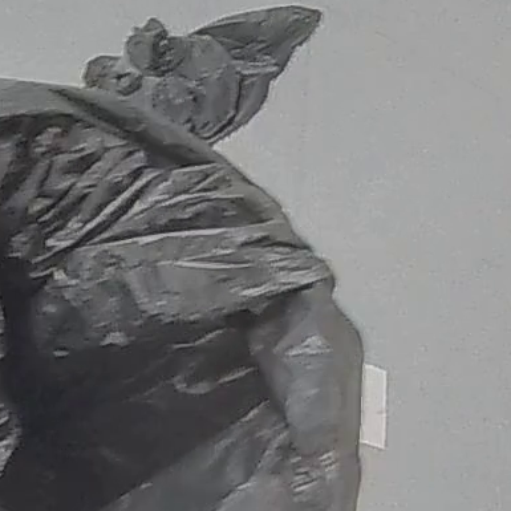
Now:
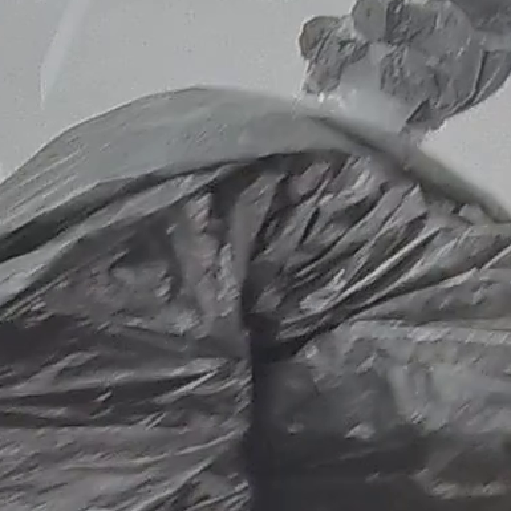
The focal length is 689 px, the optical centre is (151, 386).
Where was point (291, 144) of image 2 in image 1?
[30, 108]
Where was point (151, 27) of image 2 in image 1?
out of view
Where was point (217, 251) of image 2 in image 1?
out of view
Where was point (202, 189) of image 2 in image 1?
out of view
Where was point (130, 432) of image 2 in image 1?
out of view
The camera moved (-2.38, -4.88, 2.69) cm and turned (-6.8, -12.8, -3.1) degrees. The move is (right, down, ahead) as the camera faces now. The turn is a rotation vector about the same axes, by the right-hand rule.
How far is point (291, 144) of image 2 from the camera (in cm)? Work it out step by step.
In image 1: (30, 108)
Lens distortion: too large to triangulate
Depth ≈ 16.4 cm
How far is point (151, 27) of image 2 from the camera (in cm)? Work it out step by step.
In image 1: out of view, so can't triangulate
Depth ≈ 46.0 cm
